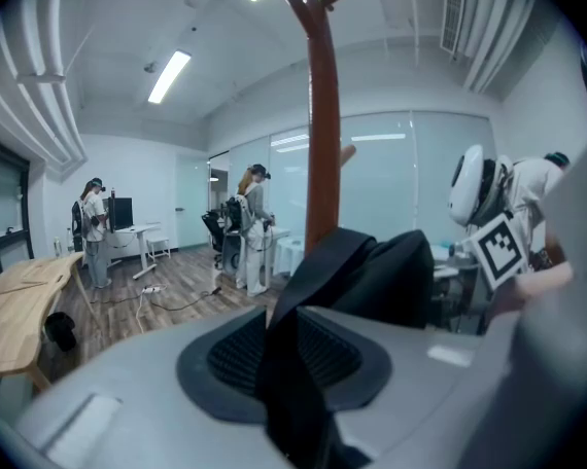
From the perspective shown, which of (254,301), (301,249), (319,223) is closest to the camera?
(319,223)

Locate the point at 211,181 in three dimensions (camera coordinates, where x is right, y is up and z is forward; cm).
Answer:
(-222.2, 146.0, 377.6)

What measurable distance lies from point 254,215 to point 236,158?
83.06 inches

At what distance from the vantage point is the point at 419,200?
5.362ft

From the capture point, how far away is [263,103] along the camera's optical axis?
8.177ft

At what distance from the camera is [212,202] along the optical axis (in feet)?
12.64

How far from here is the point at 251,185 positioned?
170.7 centimetres

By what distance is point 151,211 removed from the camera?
260.9 centimetres

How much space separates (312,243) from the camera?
15.1 centimetres

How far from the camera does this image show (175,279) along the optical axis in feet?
6.66

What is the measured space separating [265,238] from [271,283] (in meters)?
0.74

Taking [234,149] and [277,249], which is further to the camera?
[234,149]

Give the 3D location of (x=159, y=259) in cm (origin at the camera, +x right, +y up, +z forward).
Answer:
(-287.4, -56.0, 263.8)

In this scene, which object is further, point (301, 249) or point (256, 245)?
point (256, 245)

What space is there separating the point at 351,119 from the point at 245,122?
7.157 ft

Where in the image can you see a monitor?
(122, 214)

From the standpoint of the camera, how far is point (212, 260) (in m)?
2.97

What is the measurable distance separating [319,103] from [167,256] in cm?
404.4
